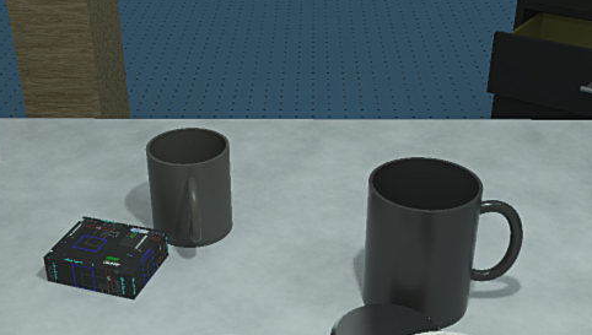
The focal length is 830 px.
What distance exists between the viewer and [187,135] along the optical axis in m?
0.809

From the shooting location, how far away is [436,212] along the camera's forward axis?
0.626 meters

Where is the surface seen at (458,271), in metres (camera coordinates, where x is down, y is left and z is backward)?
(0.082, -0.126, -0.661)

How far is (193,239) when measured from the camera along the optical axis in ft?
2.437

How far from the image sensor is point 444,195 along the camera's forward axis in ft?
2.324

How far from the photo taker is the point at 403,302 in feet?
2.194

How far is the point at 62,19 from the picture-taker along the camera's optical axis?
2.323 meters

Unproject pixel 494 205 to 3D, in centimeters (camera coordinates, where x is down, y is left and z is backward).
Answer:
(3.0, -15.4, -66.6)

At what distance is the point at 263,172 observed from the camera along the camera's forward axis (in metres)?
0.913

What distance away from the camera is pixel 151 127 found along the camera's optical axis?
3.329ft

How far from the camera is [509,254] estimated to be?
0.688 meters
